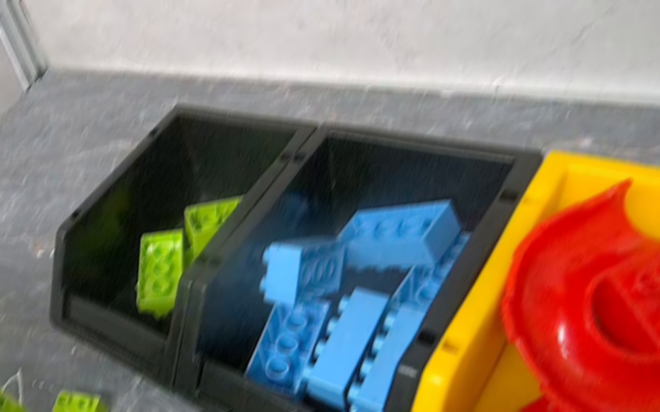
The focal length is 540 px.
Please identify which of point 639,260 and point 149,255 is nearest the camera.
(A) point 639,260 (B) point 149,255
A
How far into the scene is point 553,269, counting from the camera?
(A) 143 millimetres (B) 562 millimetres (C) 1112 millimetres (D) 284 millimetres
D
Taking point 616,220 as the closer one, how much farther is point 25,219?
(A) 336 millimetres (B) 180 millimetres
B
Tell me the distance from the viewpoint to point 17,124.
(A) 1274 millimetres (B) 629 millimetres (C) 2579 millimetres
B
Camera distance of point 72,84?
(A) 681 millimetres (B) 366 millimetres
A
